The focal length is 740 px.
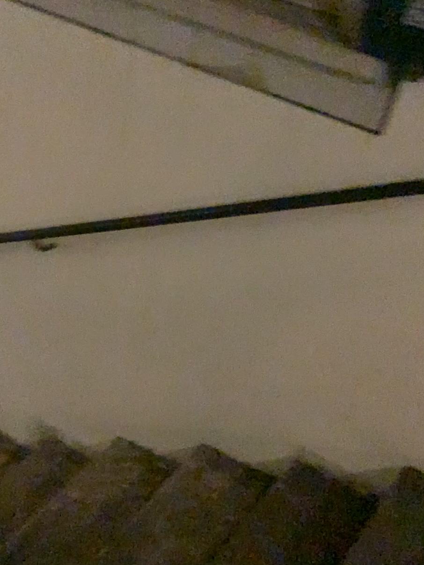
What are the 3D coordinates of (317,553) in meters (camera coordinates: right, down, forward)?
(0.27, 0.71, 1.98)

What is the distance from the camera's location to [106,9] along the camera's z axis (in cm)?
194

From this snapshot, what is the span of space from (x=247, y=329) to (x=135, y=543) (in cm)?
68

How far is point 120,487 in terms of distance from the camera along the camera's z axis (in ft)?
8.09

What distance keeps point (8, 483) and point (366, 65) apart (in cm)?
190

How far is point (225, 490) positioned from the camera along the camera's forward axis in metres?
2.31

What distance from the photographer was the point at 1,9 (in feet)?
6.94

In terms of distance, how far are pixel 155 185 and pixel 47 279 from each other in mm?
651

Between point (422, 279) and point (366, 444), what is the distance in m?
0.57

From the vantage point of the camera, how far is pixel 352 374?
206cm

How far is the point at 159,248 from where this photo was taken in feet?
7.35

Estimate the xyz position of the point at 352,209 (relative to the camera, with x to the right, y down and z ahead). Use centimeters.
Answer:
(35, -18, 184)

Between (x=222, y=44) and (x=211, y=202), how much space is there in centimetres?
43

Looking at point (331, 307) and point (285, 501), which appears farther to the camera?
point (285, 501)

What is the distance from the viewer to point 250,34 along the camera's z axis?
1741 mm

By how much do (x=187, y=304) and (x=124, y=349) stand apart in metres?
0.35

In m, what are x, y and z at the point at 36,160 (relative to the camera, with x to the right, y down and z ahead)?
(-0.55, -0.39, 2.32)

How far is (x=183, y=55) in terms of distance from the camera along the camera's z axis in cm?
189

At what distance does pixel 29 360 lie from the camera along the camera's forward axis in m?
2.78
